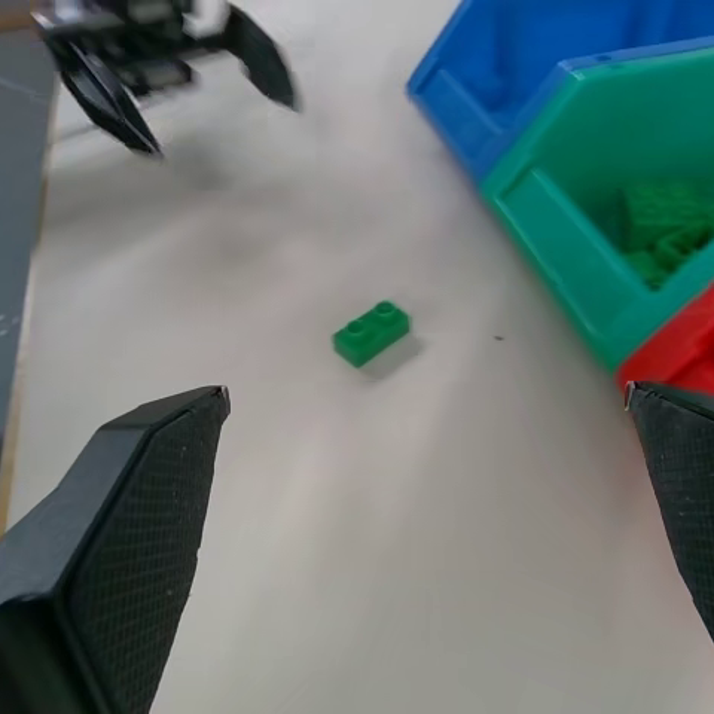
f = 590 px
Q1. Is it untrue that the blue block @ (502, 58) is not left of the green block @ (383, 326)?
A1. no

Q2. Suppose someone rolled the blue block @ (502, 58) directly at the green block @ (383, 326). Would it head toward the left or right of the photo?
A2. left

